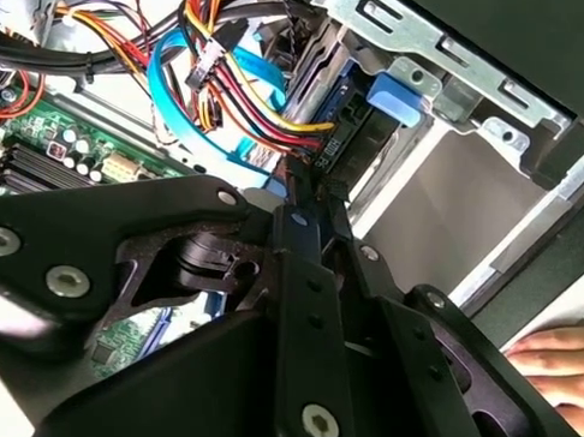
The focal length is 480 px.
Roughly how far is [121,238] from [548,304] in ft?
0.484

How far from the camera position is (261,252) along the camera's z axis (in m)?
0.113

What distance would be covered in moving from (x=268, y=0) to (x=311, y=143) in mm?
97

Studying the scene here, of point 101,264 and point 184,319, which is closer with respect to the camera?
point 101,264

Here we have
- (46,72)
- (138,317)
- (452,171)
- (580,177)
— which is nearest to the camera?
(580,177)

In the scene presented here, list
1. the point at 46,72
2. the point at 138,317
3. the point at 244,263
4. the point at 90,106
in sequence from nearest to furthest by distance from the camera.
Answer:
the point at 244,263, the point at 46,72, the point at 90,106, the point at 138,317

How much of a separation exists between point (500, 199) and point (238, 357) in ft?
0.508

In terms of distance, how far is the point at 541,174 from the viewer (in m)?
0.149

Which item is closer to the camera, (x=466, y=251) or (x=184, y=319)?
(x=466, y=251)

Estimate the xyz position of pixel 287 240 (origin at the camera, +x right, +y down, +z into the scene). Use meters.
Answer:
(-0.001, 0.005, 0.109)

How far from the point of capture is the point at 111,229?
83 mm

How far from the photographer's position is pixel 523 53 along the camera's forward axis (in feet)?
0.420

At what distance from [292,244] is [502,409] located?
5.4cm

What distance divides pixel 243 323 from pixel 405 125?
101mm

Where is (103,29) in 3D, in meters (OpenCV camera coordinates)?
(-0.088, -0.089, 0.219)

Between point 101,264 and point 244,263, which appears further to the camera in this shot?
point 244,263

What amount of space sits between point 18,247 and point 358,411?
6.0cm

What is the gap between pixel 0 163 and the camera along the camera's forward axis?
0.978 ft

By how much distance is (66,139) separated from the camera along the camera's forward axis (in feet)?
0.975

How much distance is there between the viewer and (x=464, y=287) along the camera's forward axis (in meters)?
0.172

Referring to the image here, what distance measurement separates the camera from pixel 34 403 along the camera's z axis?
0.203 ft

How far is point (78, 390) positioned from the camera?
0.066 m

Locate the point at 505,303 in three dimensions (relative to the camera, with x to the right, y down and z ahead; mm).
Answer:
(74, 29, 166)
